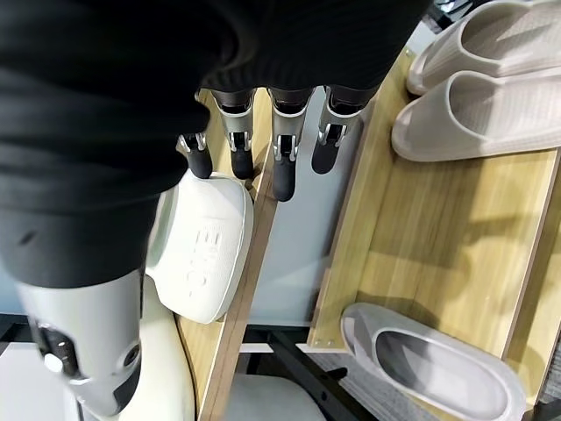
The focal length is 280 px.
point (76,367)/point (464,209) closer to camera: point (76,367)
distance between point (555,128) and point (123,280) (m): 0.379
camera depth of point (440,102) (m): 0.321
point (555,128) camera range (m): 0.260
camera depth of point (123,280) (m): 0.064
